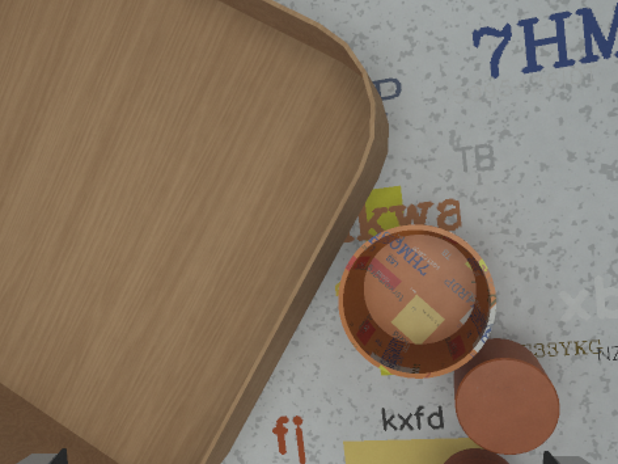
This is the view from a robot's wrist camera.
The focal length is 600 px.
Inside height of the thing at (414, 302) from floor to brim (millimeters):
47 mm
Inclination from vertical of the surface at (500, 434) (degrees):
90°
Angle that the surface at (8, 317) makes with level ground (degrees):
0°
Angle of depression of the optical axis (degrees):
77°
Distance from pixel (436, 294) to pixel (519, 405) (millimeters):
74 mm
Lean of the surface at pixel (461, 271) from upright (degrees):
90°
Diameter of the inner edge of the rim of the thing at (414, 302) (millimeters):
69 mm
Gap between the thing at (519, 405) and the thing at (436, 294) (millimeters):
5 mm
